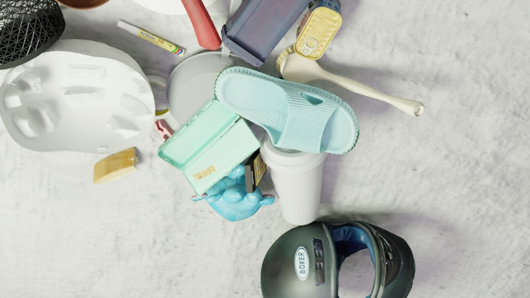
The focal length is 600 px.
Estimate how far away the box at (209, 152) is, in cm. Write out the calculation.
Edge pixels: (183, 173), (243, 118)
True size across the line of sight: about 16.0 cm
Size in the image = sqrt((243 - 183)^2 + (173 - 118)^2) = 81 px
Distance = focal length * true size / size in the image = 600 * 16.0 / 81 = 118.5 cm
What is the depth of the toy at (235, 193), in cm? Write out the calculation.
Edge pixels: (192, 201), (243, 165)
True size across the line of sight: about 12.8 cm
Size in the image = sqrt((243 - 192)^2 + (201 - 165)^2) = 62 px
Distance = focal length * true size / size in the image = 600 * 12.8 / 62 = 123.9 cm
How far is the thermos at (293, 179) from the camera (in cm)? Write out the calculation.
Edge pixels: (266, 134), (313, 221)
True size across the line of sight: about 19.9 cm
Size in the image = sqrt((313 - 266)^2 + (221 - 134)^2) = 99 px
Distance = focal length * true size / size in the image = 600 * 19.9 / 99 = 120.6 cm
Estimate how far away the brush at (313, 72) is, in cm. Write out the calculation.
Edge pixels: (278, 57), (417, 115)
True size across the line of sight: about 26.8 cm
Size in the image = sqrt((417 - 278)^2 + (115 - 57)^2) = 151 px
Distance = focal length * true size / size in the image = 600 * 26.8 / 151 = 106.5 cm
